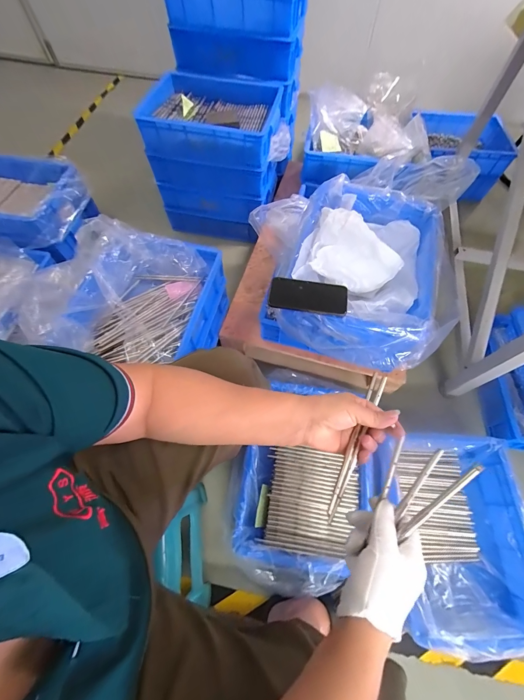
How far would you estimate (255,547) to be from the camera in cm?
63.8

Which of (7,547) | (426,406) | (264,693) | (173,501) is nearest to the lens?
(7,547)

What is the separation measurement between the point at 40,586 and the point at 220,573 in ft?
2.187

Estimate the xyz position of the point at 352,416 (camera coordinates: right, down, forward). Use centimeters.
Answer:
(10.9, 8.0, 34.4)

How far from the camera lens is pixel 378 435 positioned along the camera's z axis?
374 millimetres

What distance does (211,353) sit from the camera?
0.449 metres

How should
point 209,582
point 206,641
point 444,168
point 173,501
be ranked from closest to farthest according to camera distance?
point 206,641 < point 173,501 < point 209,582 < point 444,168

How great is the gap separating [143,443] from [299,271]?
45.0 centimetres

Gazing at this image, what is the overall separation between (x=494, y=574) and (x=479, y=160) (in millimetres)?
1412

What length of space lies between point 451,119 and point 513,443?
1.345m

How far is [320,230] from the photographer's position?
0.650 m

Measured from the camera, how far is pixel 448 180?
2.721 feet

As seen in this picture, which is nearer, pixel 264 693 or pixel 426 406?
pixel 264 693

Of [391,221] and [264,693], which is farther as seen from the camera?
[391,221]

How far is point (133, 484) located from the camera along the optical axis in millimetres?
378

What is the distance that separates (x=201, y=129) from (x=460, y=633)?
136.3 cm

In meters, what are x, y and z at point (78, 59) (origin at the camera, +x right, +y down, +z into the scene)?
(-1.109, -1.760, 1.766)

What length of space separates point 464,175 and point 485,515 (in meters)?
0.914

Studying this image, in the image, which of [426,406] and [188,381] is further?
[426,406]

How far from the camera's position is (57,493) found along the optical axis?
22.6 centimetres

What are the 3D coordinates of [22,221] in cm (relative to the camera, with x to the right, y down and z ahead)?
(-81.2, -43.3, 99.6)

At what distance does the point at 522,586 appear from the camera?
63.7 centimetres

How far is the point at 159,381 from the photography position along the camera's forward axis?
1.178ft
